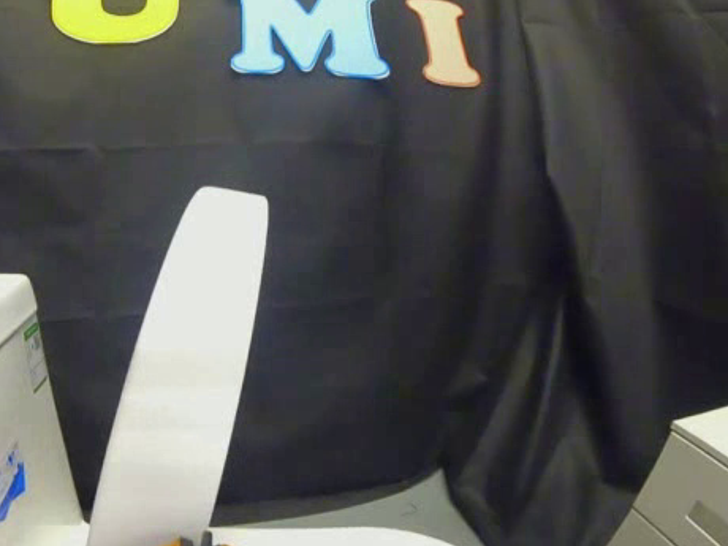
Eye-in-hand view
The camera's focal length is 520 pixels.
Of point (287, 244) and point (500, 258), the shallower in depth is point (287, 244).
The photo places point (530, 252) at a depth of 119.3 centimetres.
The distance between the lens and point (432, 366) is 122.1 centimetres.
